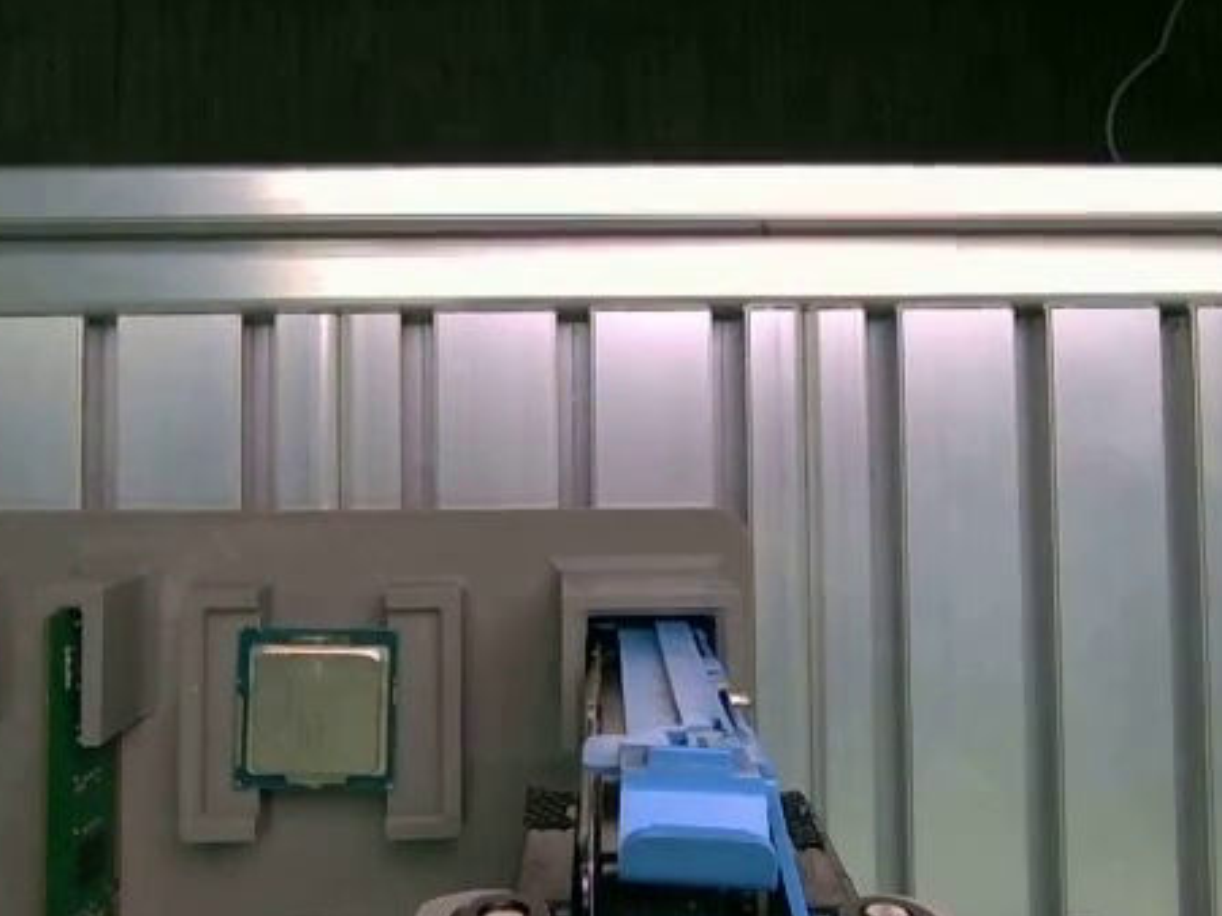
Input: Towing the green memory stick seen at (66, 822) and the disk seen at (686, 833) away from the lens together, is the green memory stick seen at (66, 822) the trailing one?
Output: no
Input: If the disk seen at (686, 833) were packed so it is in the same image column as the processor chip seen at (315, 705), would that mean pushing it left?
Output: yes
Input: Moving the disk seen at (686, 833) and the green memory stick seen at (66, 822) only sideways so that one eclipses the other as seen from the camera, which does the eclipsing, the disk seen at (686, 833) or the green memory stick seen at (66, 822)?
Output: the disk
Input: After turning the image 90 degrees clockwise, is the green memory stick seen at (66, 822) above or below the disk seen at (686, 833)?
Output: above
Input: After a quarter turn counterclockwise, is the processor chip seen at (315, 705) above or below the green memory stick seen at (66, 822)?
Output: above
